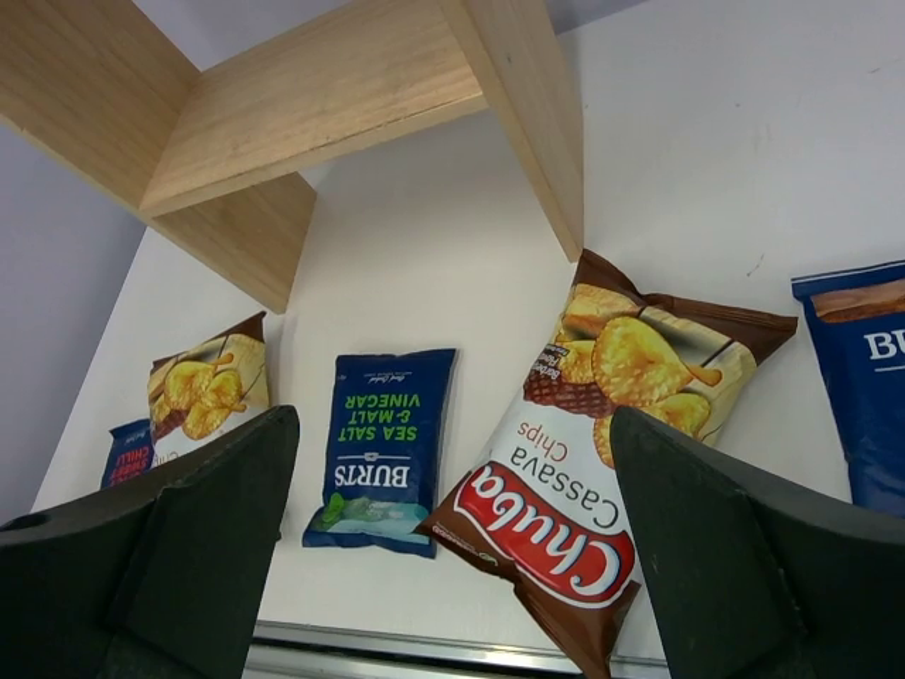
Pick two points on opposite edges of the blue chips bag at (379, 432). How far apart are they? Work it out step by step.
True span ≈ 18.2 cm
Endpoints: (369, 544), (387, 356)
Apparent span = √((387 - 369)² + (544 - 356)²) = 189 px
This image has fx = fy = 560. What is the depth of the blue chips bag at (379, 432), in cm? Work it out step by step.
Distance = focal length · true span / apparent span = 560 · 18.2 / 189 = 53.9 cm
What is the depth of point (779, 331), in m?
0.394
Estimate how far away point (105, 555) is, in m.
0.069
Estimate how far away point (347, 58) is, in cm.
48.6
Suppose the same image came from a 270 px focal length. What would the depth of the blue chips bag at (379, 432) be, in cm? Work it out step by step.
Distance = focal length · true span / apparent span = 270 · 18.2 / 189 = 26.0 cm
